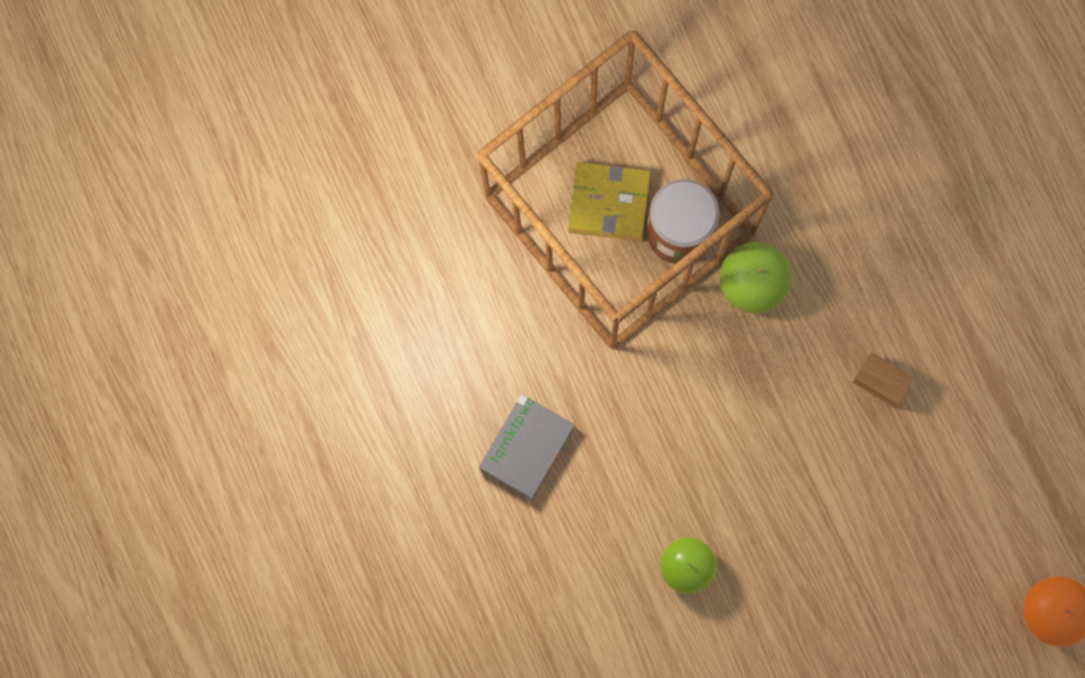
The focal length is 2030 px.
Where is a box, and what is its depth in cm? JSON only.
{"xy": [526, 447], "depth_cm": 221.1}
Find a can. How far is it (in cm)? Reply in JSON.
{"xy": [681, 219], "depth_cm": 216.2}
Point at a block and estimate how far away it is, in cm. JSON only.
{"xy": [882, 380], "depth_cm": 221.3}
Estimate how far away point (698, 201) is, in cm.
216.5
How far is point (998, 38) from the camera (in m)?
2.299
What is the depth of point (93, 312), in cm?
226.9
